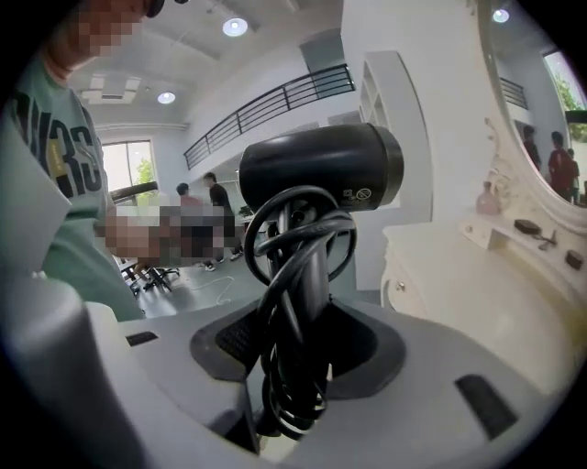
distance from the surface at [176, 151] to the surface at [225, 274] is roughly 5.8 meters
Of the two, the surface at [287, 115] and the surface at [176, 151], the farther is the surface at [176, 151].
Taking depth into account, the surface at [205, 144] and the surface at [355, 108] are 4.9 meters apart.
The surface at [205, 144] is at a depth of 4.1 meters.
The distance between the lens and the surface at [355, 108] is 2.2 meters.
